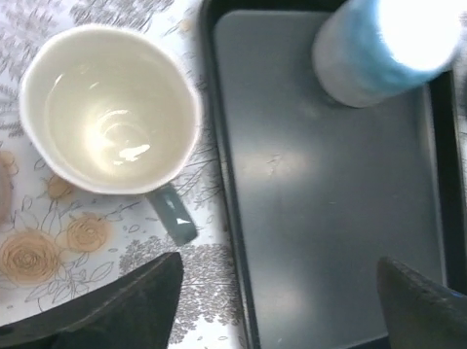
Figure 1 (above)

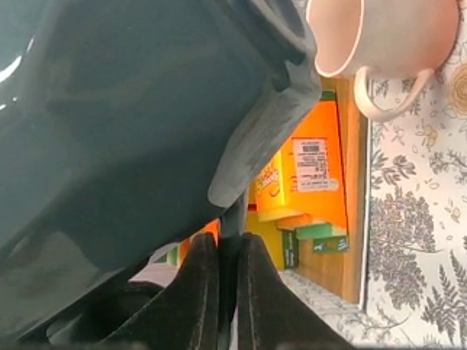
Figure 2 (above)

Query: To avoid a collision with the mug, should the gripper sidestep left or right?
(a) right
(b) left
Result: (b)
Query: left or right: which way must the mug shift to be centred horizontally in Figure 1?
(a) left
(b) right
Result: (b)
